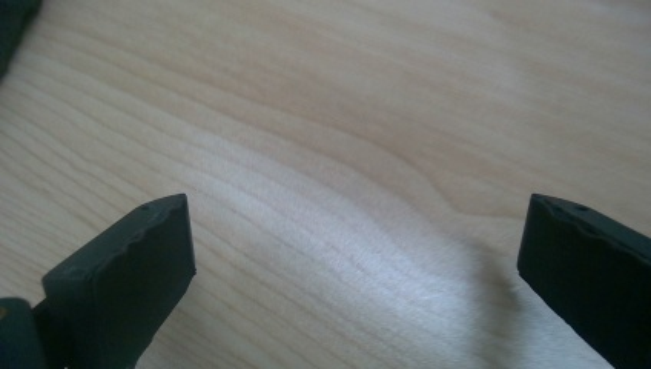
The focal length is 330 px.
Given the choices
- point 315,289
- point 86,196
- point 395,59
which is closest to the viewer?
point 315,289

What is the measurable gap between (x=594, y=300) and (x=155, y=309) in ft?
0.290

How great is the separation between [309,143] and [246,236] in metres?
0.043

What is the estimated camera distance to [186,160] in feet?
0.434

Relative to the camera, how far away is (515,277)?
0.102 m

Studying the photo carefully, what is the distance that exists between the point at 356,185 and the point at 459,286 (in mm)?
47

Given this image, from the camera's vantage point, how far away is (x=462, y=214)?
0.372 ft

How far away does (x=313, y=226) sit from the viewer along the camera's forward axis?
0.115 m

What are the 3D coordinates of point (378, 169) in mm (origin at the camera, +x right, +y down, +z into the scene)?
(20, -5, 124)

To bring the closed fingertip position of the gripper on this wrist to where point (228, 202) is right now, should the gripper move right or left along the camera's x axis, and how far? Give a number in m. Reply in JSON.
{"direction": "left", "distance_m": 0.044}

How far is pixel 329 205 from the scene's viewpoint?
119mm

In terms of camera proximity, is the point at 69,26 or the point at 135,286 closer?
the point at 135,286

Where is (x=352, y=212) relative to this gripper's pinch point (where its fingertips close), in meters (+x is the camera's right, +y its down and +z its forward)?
(0.001, 0.004, 0.004)

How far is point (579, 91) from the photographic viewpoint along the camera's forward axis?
135mm

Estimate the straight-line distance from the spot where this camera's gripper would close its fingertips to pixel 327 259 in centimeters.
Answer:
2.0

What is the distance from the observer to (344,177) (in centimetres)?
12.4

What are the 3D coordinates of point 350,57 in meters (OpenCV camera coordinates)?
(0.012, -0.059, 0.155)

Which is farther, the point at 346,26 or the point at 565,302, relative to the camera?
the point at 346,26

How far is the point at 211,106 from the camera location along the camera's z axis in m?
0.146

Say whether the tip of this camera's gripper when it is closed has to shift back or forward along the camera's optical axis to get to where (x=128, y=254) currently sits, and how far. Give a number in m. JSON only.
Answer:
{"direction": "back", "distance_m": 0.051}

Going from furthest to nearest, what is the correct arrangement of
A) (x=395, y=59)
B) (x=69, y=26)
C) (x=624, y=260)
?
(x=69, y=26) → (x=395, y=59) → (x=624, y=260)

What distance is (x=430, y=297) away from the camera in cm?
10.1

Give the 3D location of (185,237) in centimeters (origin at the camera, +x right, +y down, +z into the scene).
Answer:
(-3.4, 1.3, 8.0)

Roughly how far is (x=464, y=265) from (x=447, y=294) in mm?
11

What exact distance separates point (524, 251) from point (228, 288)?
8.6 centimetres

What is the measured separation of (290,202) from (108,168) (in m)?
0.077

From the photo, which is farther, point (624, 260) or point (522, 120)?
point (522, 120)
